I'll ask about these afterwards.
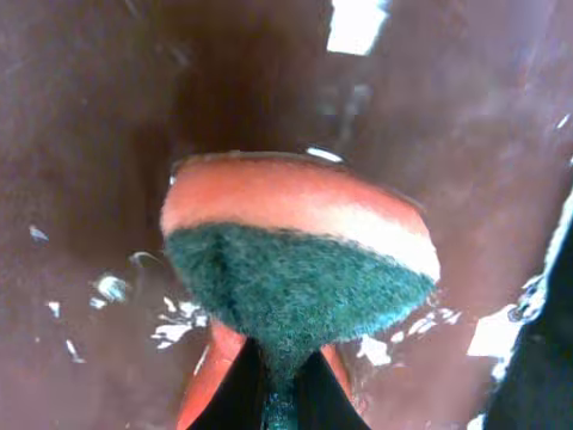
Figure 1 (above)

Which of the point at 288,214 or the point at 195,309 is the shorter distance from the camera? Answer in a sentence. In the comparison between the point at 288,214 and the point at 195,309, the closer to the camera is the point at 288,214.
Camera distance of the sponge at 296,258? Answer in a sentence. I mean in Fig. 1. Seen from the camera, the sponge at 296,258 lies at a depth of 0.071 m.
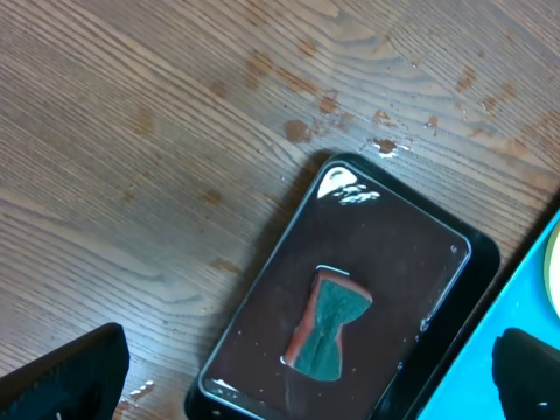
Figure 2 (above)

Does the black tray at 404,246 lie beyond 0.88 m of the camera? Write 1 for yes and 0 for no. 0
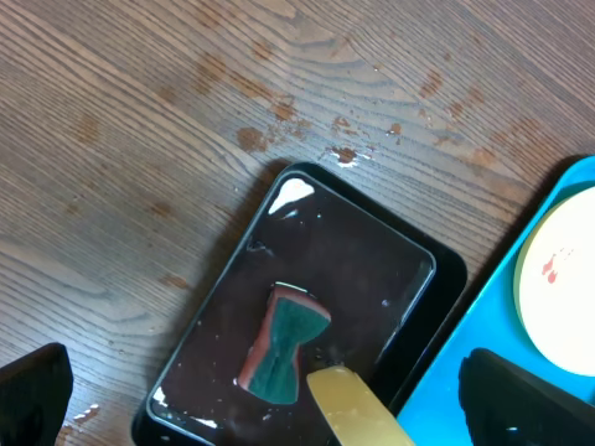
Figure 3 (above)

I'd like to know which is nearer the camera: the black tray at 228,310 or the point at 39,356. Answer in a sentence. Of the two, the black tray at 228,310 and the point at 39,356, the one nearest the camera is the point at 39,356.
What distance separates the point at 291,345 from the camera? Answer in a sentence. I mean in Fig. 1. Relative to the camera, the point at 291,345 sits at a depth of 0.076 m.
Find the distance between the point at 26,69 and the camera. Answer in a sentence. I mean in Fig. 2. The camera sees the point at 26,69 at a depth of 0.325 m.
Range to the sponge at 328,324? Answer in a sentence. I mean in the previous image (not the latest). The z-distance from the camera to the sponge at 328,324 is 0.339 m.
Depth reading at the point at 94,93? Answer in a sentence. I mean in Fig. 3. Judging by eye, the point at 94,93 is 0.308 m from the camera.
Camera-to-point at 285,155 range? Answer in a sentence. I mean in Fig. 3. Relative to the camera, the point at 285,155 sits at a depth of 0.346 m.
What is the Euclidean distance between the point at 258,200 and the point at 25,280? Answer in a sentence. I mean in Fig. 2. In the real scene, the point at 258,200 and the point at 25,280 are separated by 0.214 m, point to point.
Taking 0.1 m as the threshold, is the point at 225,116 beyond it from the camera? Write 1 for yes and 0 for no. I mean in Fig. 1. 0
